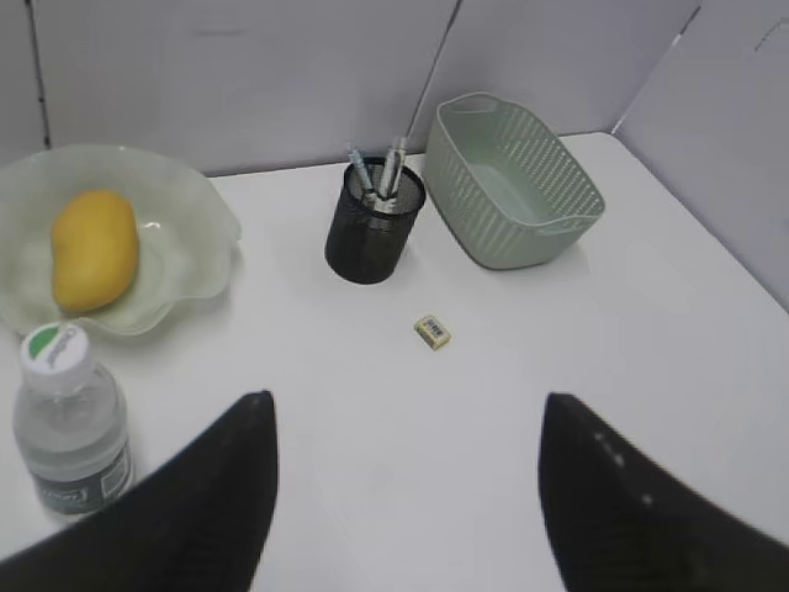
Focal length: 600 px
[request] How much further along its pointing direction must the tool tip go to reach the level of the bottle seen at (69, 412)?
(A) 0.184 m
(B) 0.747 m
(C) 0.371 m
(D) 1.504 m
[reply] A
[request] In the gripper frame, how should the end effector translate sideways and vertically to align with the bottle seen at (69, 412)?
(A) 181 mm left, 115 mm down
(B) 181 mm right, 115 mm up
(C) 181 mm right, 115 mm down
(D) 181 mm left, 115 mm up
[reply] A
